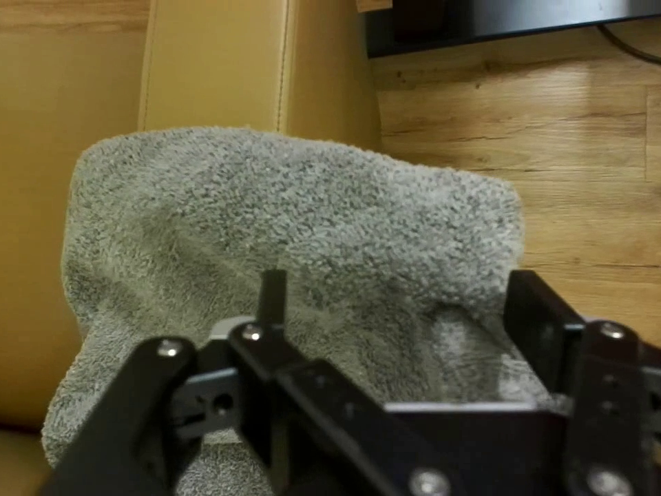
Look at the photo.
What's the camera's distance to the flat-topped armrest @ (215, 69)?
32.0 centimeters

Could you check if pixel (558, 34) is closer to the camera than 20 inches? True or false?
False

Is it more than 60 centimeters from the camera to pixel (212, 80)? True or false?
False

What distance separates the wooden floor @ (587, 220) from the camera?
96.0 centimeters

